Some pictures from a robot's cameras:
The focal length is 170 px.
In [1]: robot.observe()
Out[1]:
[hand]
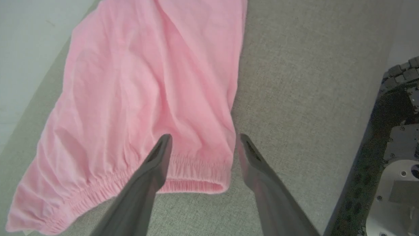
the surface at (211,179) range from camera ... 15.2 centimeters
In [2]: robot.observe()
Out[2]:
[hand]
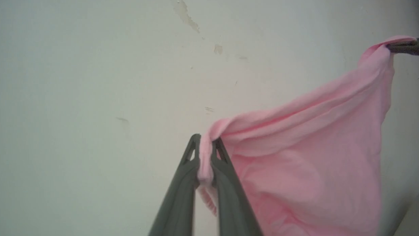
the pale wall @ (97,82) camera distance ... 25.1 centimeters
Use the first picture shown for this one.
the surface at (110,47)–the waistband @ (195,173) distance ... 17.6 centimeters
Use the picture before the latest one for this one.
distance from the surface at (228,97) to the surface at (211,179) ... 8.0 centimeters
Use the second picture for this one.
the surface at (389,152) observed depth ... 37.7 centimeters
